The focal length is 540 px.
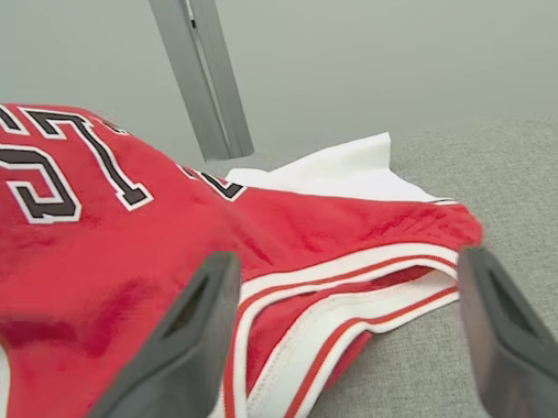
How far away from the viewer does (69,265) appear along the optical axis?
0.748 feet

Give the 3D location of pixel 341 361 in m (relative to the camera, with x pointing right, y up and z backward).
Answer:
(0.025, -0.060, -0.209)

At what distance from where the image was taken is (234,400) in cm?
19.3

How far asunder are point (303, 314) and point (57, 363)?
9.5cm

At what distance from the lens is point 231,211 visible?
0.283 metres

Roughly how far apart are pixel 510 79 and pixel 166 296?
0.640 meters

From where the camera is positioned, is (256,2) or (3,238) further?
(256,2)

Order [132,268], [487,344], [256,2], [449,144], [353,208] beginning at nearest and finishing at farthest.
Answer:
[487,344] < [132,268] < [353,208] < [449,144] < [256,2]

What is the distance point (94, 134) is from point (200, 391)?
21.1cm

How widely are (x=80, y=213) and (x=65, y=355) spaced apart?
64mm

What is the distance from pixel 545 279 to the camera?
252 mm

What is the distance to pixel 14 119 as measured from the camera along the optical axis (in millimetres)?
253

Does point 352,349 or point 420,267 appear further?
point 420,267

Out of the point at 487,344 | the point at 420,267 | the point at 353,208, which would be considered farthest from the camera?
the point at 353,208

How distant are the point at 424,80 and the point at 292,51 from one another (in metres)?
0.179

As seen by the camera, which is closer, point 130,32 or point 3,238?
point 3,238

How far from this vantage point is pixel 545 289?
246 millimetres

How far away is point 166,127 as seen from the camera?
2.546 feet

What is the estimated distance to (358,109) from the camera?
742 millimetres

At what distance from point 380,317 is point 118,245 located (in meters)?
0.120

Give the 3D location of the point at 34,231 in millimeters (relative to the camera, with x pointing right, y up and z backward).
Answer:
(-103, -10, -239)

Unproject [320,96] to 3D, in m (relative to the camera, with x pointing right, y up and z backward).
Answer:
(0.058, 0.153, -0.739)

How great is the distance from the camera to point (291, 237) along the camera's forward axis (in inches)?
11.42
